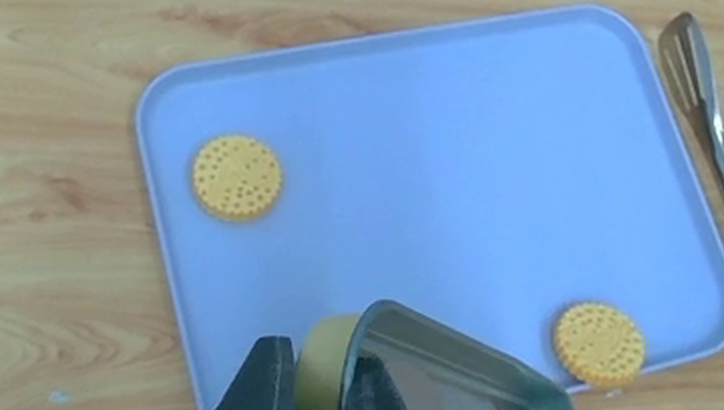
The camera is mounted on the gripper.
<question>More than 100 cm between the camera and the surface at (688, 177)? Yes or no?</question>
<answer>No</answer>
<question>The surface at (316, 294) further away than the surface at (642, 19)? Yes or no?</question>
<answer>No</answer>
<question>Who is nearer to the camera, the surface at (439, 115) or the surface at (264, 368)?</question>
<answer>The surface at (264, 368)</answer>
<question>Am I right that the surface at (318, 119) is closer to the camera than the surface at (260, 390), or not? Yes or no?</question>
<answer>No</answer>
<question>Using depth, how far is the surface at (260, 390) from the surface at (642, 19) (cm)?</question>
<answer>~50.7 cm</answer>
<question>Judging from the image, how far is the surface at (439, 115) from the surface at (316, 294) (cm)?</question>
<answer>~13.0 cm</answer>
